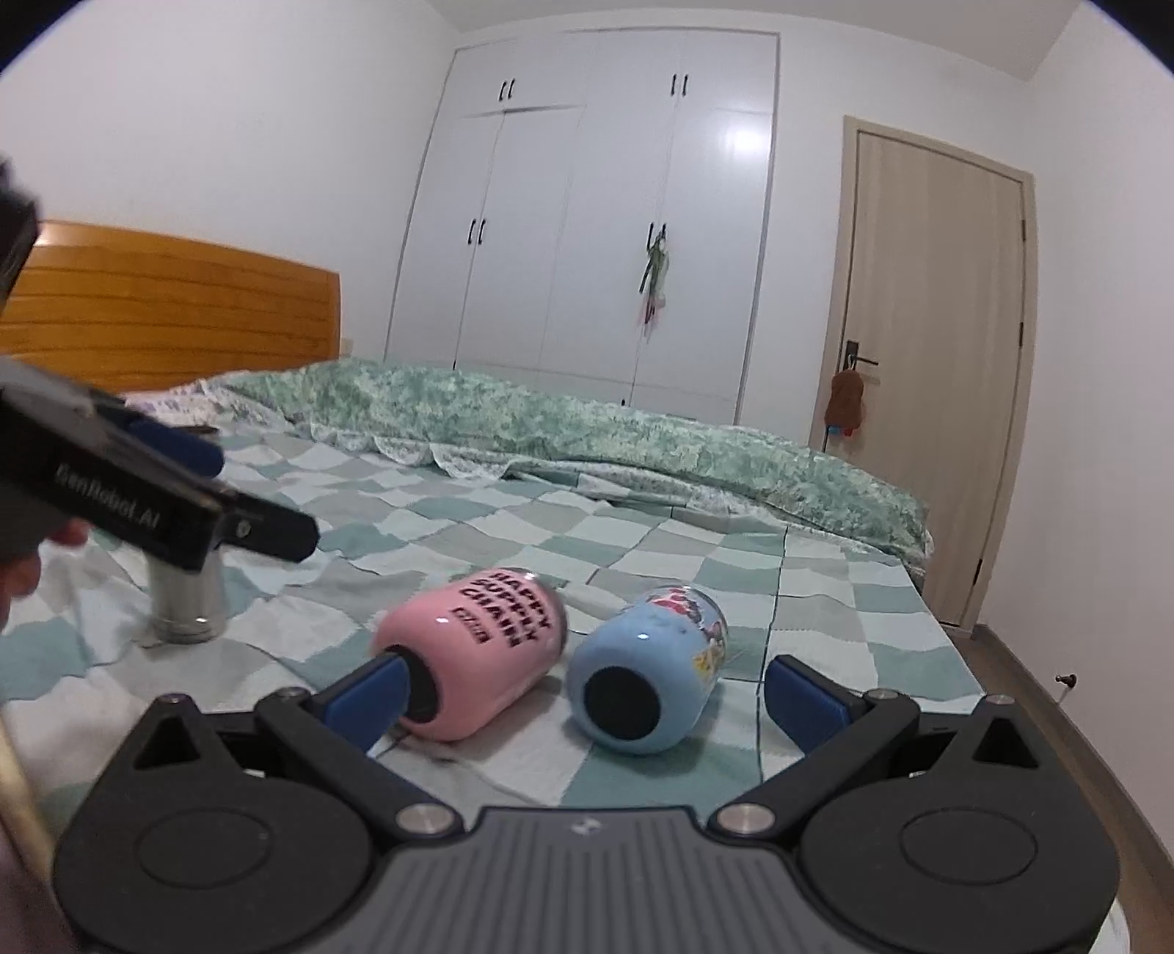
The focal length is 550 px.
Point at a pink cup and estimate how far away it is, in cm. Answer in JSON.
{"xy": [478, 641], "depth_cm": 26.9}
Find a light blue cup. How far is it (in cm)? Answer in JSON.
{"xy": [642, 680], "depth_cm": 27.7}
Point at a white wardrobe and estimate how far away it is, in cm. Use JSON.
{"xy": [572, 147], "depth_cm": 199.6}
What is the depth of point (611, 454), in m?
0.999
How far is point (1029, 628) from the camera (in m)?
1.449
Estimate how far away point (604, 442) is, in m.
1.019
